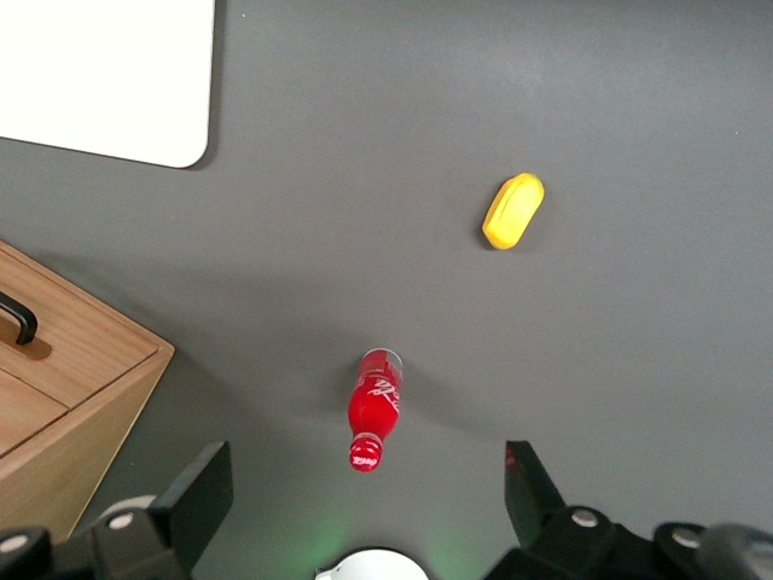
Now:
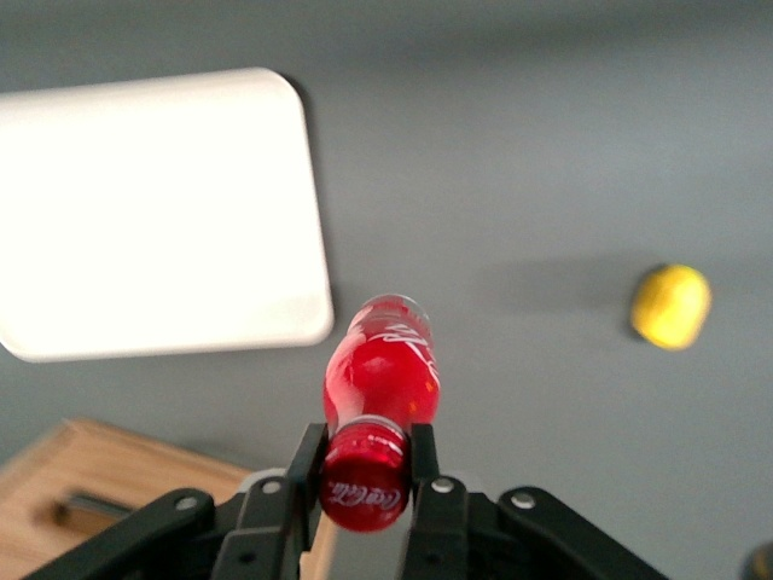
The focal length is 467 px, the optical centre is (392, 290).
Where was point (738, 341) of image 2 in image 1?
[573, 271]
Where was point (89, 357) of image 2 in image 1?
out of view
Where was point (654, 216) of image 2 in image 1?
[515, 127]
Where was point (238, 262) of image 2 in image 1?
[129, 73]
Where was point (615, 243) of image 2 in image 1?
[478, 144]
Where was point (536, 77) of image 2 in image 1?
out of view
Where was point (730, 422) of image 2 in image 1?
[554, 352]
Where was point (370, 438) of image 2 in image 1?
moved
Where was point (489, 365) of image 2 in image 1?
[345, 239]
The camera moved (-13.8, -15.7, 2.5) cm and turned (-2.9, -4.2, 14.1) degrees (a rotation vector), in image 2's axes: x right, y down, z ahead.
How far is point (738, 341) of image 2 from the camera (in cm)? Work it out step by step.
Same point in image 1: (573, 271)
Lens distortion: small
With the camera's turn undone = (573, 271) rotated by (2.9, 4.2, -14.1) degrees = (601, 197)
Shift in y = 197 - 341 = -144 px
Pixels from centre = 197 - 290 = -93 px
Depth = (focal length * move down - pixels from centre * move ahead) / shift = (467 * (-15.7) - (-93) * 2.5) / (-144) = (-7331.9 - (-232.5)) / (-144) = -7099.4 / (-144) = 49.3 cm
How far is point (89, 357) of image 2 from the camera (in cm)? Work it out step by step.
Same point in image 1: out of view, so can't triangulate
Depth ~ 52.4 cm
